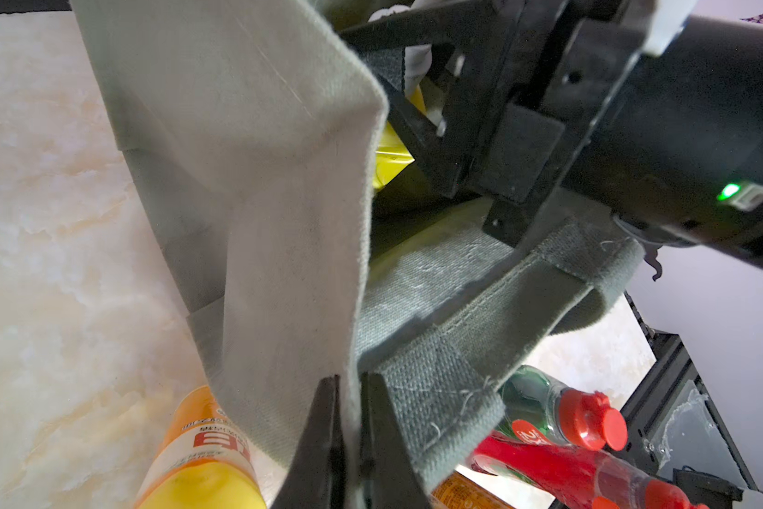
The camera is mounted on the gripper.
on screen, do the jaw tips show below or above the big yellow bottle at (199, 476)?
above
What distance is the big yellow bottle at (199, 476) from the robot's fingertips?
approx 7.2 cm
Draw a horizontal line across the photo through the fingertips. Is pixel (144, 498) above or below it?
below
